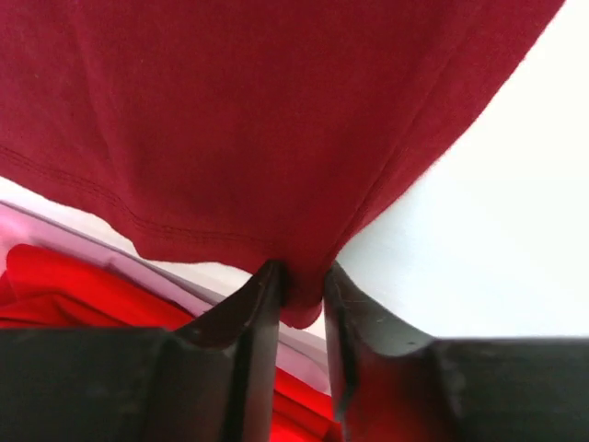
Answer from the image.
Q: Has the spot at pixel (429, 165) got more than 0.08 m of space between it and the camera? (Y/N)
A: Y
